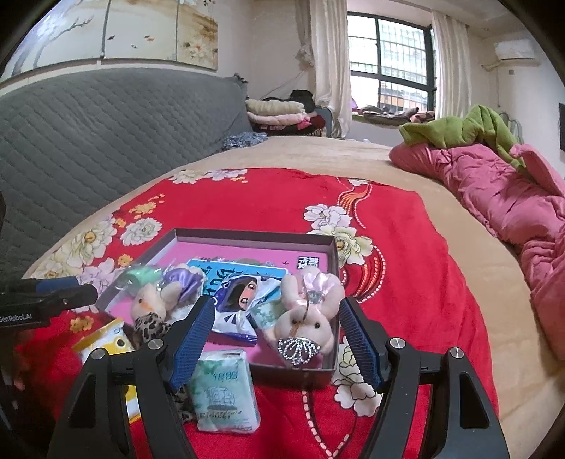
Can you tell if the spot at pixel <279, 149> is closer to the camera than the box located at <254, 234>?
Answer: no
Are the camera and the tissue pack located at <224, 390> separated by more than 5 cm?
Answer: yes
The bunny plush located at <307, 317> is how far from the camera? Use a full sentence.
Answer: The bunny plush located at <307, 317> sits 16.5 cm from the camera.
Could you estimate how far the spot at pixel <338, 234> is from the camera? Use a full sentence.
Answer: The distance between the lens and the spot at pixel <338, 234> is 39.7 cm.
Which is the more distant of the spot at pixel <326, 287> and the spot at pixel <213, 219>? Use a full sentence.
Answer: Looking at the spot at pixel <326, 287> and the spot at pixel <213, 219>, the one further back is the spot at pixel <213, 219>.
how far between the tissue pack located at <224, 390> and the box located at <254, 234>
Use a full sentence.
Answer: A string stretched from the tissue pack located at <224, 390> to the box located at <254, 234> would measure 26.1 cm.
